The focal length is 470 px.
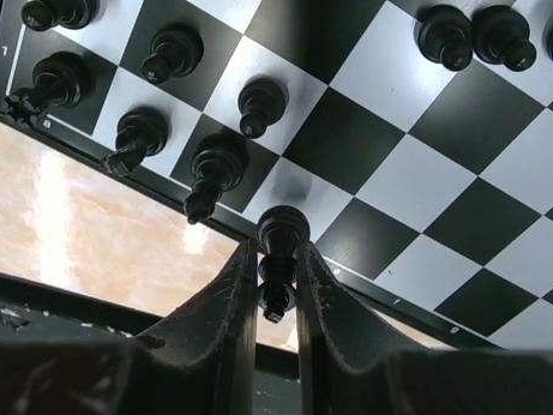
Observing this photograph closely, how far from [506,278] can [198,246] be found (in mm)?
136

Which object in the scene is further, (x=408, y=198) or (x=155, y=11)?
(x=408, y=198)

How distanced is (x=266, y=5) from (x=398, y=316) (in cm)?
14.3

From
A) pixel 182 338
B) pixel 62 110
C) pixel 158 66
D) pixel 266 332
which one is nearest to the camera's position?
pixel 182 338

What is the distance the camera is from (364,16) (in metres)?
0.137

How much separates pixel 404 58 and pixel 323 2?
0.100 feet

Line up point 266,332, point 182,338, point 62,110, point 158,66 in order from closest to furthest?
point 182,338, point 158,66, point 62,110, point 266,332

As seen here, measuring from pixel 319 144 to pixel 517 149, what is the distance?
6.8 cm

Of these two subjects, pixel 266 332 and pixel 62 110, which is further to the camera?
pixel 266 332

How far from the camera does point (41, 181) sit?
8.33 inches

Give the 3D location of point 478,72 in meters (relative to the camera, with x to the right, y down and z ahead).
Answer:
(0.063, -0.042, 0.143)

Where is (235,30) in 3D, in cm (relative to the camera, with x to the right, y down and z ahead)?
(-1.3, -5.5, 14.5)

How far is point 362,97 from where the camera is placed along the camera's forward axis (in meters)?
0.152

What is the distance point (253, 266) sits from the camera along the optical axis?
0.388ft

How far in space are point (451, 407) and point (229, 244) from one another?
19.1cm

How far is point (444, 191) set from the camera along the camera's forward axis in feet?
0.556

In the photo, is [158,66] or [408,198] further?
[408,198]

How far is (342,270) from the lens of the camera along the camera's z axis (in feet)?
0.651

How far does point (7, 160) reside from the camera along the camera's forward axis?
20.6 centimetres

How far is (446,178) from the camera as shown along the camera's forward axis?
0.546 ft

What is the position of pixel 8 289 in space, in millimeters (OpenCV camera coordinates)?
(-146, 45, 261)

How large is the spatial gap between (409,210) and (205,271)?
0.106 meters

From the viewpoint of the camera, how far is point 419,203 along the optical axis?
174 millimetres
